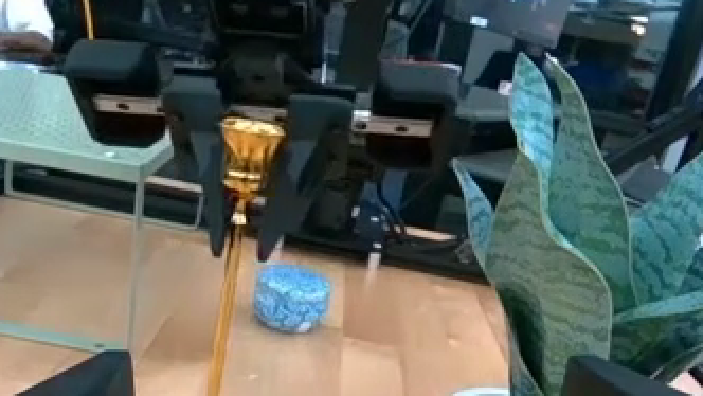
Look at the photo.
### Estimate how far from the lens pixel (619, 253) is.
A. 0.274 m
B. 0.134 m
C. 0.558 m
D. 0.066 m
A

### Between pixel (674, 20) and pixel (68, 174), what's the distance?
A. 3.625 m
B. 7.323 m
A

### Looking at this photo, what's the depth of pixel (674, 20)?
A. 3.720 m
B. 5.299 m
A

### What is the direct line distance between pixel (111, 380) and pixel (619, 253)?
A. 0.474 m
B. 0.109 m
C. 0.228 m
C

